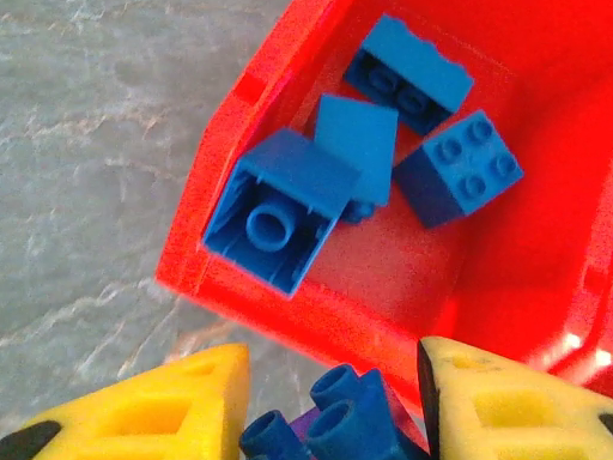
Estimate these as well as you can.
The blue lego near 460,169 stays put; if you carried the end red container near 559,20 there, would you move it right or left across the image?
Left
Benchmarked against the end red container near 559,20, is the blue brick near 287,193 farther or closer from the viewer's standpoint?
Closer
Is the measured width of the blue lego near 460,169 above 44 mm? Yes or no?
No
In the frame, is the end red container near 559,20 to the right or to the left of the blue brick near 287,193?
Right
